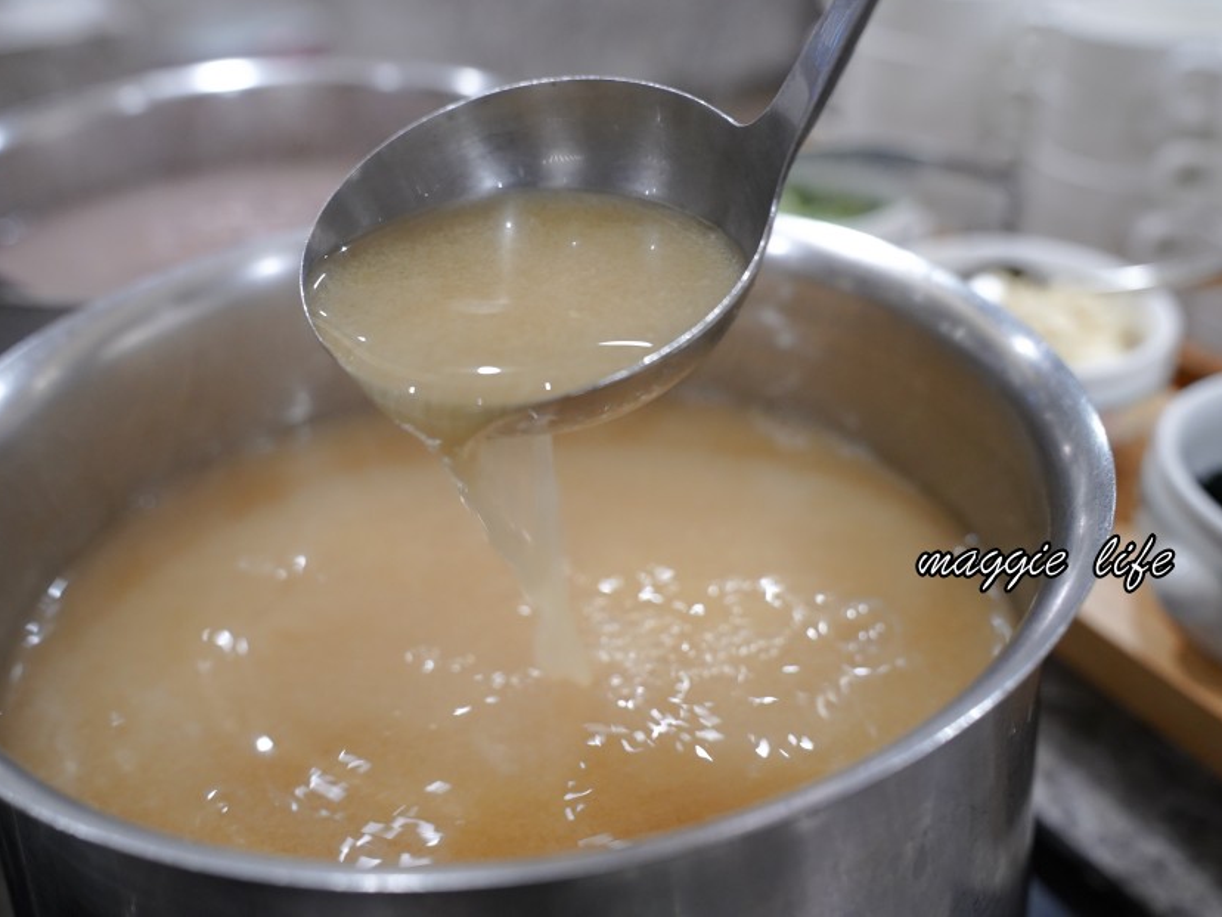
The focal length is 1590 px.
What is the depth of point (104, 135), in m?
0.788
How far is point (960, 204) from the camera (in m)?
0.829
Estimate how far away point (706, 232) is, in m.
0.491
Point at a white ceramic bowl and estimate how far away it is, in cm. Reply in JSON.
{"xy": [1141, 309], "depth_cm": 63.9}
